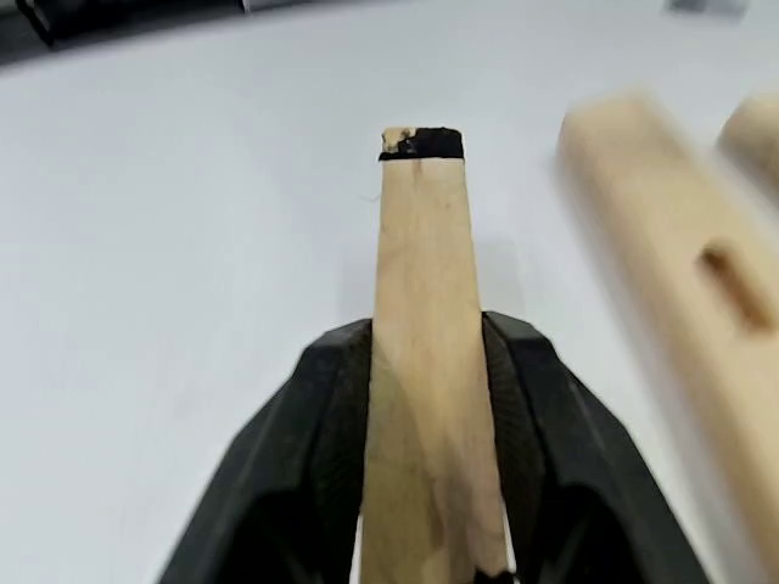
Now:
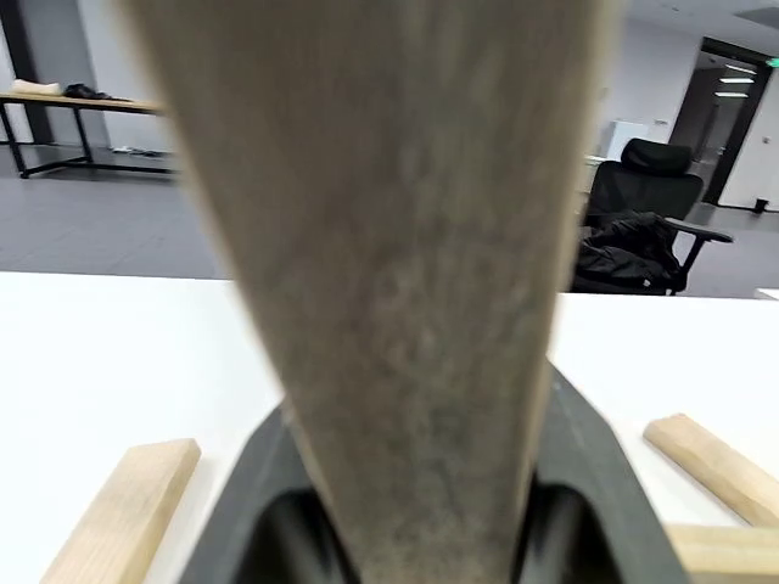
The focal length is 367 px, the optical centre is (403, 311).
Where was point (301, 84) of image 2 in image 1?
out of view
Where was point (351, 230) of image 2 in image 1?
out of view
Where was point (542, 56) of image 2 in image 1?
out of view
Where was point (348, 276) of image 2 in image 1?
out of view
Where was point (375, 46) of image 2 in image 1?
out of view
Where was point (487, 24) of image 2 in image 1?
out of view
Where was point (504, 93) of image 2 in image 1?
out of view
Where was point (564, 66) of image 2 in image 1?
out of view
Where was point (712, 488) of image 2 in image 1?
out of view
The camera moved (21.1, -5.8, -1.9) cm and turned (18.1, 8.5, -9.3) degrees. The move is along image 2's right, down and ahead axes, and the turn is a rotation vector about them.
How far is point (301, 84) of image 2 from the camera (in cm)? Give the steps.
In image 1: out of view, so can't triangulate
Depth by eye: about 3.6 cm
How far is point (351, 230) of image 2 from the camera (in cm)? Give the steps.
In image 1: out of view, so can't triangulate
Depth by eye: about 4.1 cm
